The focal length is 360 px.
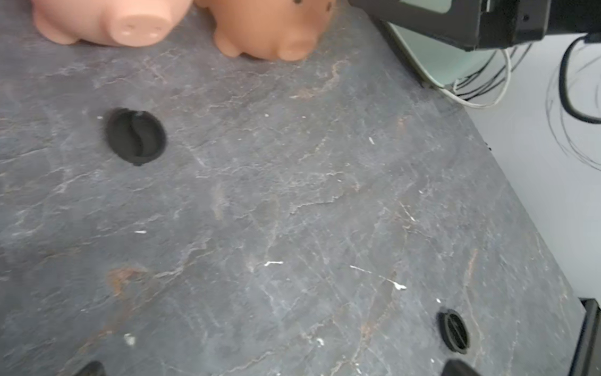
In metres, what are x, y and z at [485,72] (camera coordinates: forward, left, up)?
(0.650, -0.324, 0.194)

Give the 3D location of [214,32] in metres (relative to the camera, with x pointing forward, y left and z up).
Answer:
(0.299, 0.076, 0.127)

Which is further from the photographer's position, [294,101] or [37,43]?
[294,101]

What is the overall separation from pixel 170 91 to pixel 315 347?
0.195 m

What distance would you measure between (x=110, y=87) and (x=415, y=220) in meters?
0.312

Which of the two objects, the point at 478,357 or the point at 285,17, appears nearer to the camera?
the point at 285,17

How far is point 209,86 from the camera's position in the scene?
0.278 m

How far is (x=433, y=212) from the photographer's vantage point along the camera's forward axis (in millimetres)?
425

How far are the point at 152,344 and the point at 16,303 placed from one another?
0.064 m

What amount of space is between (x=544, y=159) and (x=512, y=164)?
47 mm

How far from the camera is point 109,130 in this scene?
0.204m

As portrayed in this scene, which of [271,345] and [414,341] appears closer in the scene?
[271,345]

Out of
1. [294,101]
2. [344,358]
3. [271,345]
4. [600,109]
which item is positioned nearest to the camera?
[271,345]

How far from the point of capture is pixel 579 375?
1.563ft

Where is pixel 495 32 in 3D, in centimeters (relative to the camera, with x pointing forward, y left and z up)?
(19.9, -10.5, 8.0)

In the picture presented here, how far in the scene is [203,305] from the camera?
0.676ft

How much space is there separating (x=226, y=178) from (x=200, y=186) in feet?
0.074

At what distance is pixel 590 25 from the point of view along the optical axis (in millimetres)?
198

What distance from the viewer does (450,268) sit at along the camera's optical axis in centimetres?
39.6

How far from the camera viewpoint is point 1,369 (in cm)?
14.0

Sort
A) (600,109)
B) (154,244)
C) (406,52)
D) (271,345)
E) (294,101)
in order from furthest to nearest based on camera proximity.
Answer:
(600,109) → (406,52) → (294,101) → (271,345) → (154,244)

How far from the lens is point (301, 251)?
0.891 ft

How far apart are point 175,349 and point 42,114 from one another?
14.1cm
